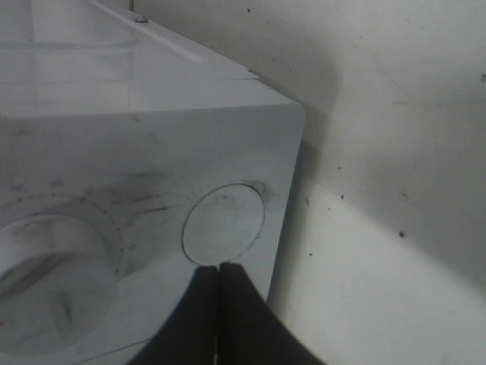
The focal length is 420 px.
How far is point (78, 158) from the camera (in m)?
0.120
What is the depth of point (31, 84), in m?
0.131
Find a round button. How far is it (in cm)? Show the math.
Pixel: (223, 222)
Endpoints: (186, 255), (259, 194)
Apparent size = sqrt((259 - 186)**2 + (255 - 194)**2) = 95 px
Physical size ~ 3.6 cm
Distance = focal length * physical size / apparent size = 420 * 3.6 / 95 = 15.9 cm
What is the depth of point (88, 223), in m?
0.127
